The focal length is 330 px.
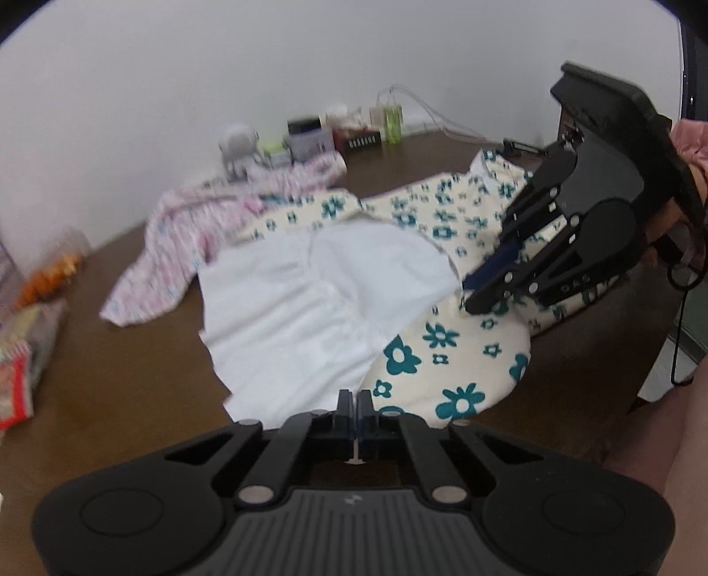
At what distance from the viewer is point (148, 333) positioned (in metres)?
0.324

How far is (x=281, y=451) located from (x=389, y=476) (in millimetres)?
134

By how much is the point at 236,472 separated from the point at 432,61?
1043mm

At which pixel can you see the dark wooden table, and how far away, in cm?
(133, 399), 25.8 cm

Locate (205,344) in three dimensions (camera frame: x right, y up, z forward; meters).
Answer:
(-0.140, -0.023, 0.289)

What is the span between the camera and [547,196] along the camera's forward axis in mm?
202

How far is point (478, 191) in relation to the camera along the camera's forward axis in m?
0.429

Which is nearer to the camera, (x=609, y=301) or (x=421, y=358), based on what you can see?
(x=421, y=358)

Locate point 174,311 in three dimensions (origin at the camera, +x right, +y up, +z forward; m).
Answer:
(-0.210, 0.010, 0.343)

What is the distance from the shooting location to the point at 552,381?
0.219 m

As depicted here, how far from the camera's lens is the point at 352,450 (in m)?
0.108

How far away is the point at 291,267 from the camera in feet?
1.131

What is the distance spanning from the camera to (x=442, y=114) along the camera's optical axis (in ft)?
2.747

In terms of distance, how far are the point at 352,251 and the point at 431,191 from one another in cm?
18.3

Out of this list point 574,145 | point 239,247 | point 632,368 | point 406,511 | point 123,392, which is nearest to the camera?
point 406,511

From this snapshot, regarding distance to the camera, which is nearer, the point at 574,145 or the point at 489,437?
the point at 489,437

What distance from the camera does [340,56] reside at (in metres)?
0.617

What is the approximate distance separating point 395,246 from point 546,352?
0.665 ft
